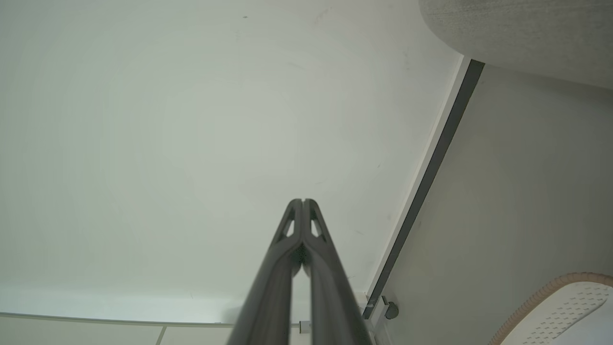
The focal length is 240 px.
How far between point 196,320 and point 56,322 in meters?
0.468

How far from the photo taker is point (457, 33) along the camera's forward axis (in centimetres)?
27.2

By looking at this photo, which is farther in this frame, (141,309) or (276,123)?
(141,309)

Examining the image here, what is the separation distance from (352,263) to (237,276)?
46.9cm

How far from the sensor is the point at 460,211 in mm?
640

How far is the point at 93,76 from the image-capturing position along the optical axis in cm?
52.1

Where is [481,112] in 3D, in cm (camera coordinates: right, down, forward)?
(44.4, -19.8, 58.1)

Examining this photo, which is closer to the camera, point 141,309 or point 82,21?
point 82,21

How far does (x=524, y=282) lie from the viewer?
45.5cm

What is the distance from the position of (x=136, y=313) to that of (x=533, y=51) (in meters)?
1.304

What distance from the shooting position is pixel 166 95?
56.0 centimetres

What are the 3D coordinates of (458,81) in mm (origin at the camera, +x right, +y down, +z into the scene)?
(385, -277, 580)

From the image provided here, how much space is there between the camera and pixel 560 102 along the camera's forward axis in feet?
1.320

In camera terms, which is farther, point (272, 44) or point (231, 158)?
point (231, 158)

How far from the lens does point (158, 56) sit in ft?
1.688

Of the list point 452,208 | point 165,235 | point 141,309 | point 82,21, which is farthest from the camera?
point 141,309

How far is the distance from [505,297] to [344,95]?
1.938 feet

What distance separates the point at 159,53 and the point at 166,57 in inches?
0.57

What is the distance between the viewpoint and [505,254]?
502mm

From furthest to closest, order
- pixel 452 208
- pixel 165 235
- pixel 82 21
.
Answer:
pixel 165 235, pixel 452 208, pixel 82 21

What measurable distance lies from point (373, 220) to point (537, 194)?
457mm

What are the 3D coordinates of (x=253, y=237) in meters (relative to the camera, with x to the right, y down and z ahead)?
(-0.190, 0.168, 0.838)

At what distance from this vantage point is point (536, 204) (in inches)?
17.39
